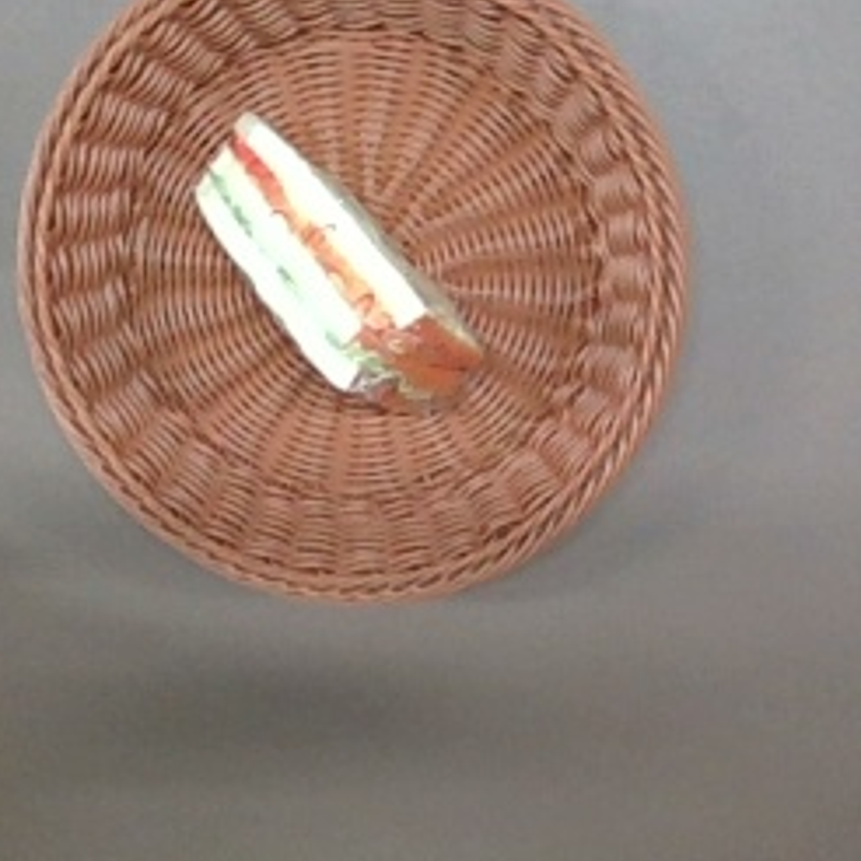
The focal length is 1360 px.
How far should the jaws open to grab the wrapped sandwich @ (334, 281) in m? 0.054 m
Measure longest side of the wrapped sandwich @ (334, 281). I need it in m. 0.145 m
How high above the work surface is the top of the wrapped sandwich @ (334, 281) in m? 0.130 m
